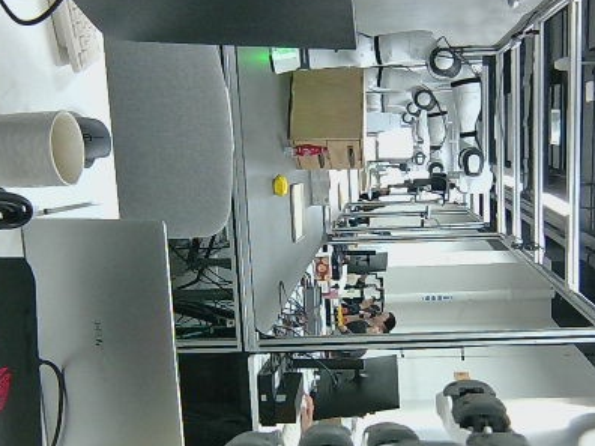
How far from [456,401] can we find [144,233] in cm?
72.8

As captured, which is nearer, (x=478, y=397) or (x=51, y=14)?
(x=478, y=397)

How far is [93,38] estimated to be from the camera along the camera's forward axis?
1.03 metres

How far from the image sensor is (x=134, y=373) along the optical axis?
2.870 feet

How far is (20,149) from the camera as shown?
78.9 cm

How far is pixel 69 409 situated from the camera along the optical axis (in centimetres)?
91.3

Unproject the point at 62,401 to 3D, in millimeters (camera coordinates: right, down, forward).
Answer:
(-304, 232, 910)

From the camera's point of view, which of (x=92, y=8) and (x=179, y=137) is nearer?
(x=92, y=8)

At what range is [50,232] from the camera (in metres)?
0.90

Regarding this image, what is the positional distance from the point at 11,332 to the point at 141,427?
214 millimetres

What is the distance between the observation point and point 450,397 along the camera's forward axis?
17.4 centimetres

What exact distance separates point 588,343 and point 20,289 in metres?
1.52

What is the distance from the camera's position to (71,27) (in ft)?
3.21

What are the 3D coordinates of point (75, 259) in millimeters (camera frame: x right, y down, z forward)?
(-274, 46, 884)

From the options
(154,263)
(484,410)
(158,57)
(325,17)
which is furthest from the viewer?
(158,57)

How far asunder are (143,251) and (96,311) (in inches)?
4.04

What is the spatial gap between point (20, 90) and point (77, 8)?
0.14 m

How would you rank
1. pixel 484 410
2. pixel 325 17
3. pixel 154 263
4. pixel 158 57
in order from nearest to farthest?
1. pixel 484 410
2. pixel 325 17
3. pixel 154 263
4. pixel 158 57

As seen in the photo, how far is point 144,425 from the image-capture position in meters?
0.88

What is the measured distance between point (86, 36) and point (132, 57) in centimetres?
19.5

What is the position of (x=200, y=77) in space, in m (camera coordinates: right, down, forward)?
(-0.160, -0.242, 1.199)

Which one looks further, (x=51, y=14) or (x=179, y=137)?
(x=179, y=137)

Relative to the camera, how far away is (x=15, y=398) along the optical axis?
0.76 m
